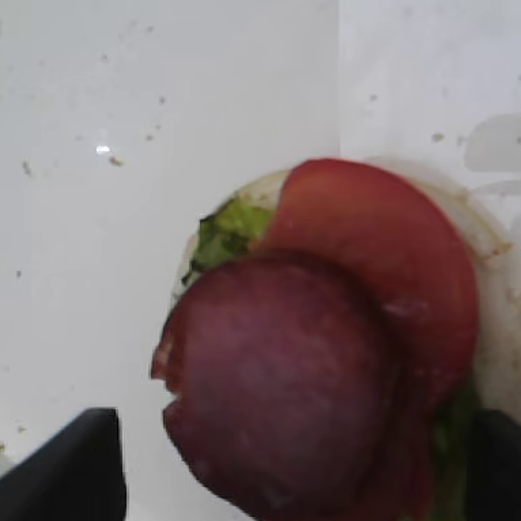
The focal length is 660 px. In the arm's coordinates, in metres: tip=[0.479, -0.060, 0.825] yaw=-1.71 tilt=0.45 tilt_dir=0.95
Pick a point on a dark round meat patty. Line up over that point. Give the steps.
Dark round meat patty: at (280, 387)
Spot straight below the gripper: (317, 438)
Offset right in the picture ≈ -0.007 m
Offset up in the picture ≈ 0.010 m
Picture right, in the arm's axes = (cos(yaw), sin(yaw)) = (cos(-1.71), sin(-1.71)) = (-0.139, -0.990)
Picture up, in the arm's axes = (-sin(yaw), cos(yaw)) = (0.990, -0.139)
Move = offset right × picture right + offset up × picture up = -0.007 × (-0.139, -0.990) + 0.010 × (0.990, -0.139) = (0.011, 0.006) m
Goal = tip + move = (0.479, -0.060) + (0.011, 0.006) = (0.490, -0.054) m
Distance to move = √(0.011² + 0.006²) = 0.013 m
Lined up before the move (within 0.02 m)? 0.013 < 0.02, so yes
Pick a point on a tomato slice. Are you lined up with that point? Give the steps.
Tomato slice: at (401, 244)
Spot straight below the gripper: (317, 438)
Offset right in the picture ≈ 0.012 m
Offset up in the picture ≈ 0.038 m
Picture right, in the arm's axes = (cos(yaw), sin(yaw)) = (cos(-1.71), sin(-1.71)) = (-0.139, -0.990)
Picture up, in the arm's axes = (-sin(yaw), cos(yaw)) = (0.990, -0.139)
Move = offset right × picture right + offset up × picture up = 0.012 × (-0.139, -0.990) + 0.038 × (0.990, -0.139) = (0.036, -0.017) m
Goal = tip + move = (0.479, -0.060) + (0.036, -0.017) = (0.515, -0.077) m
Distance to move = √(0.036² + (-0.017)²) = 0.040 m
Lined up (within 0.02 m)? 0.040 ≥ 0.02, so no
